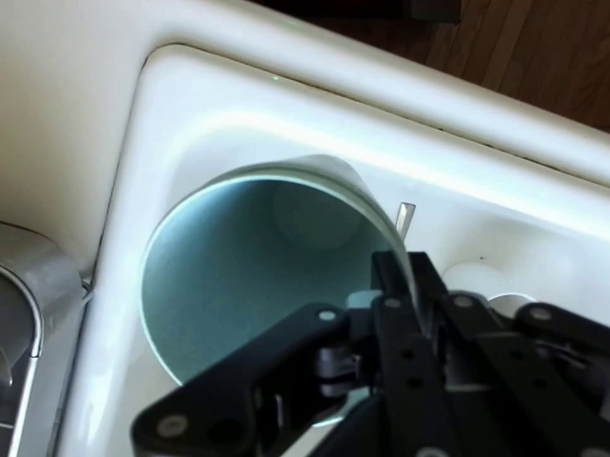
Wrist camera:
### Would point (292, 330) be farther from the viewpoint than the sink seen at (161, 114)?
no

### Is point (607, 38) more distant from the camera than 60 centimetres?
yes

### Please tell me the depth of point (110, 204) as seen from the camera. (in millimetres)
406 millimetres

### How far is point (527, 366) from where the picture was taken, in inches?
3.6 inches

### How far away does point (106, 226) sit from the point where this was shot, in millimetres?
410 millimetres

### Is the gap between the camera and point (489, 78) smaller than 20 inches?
no

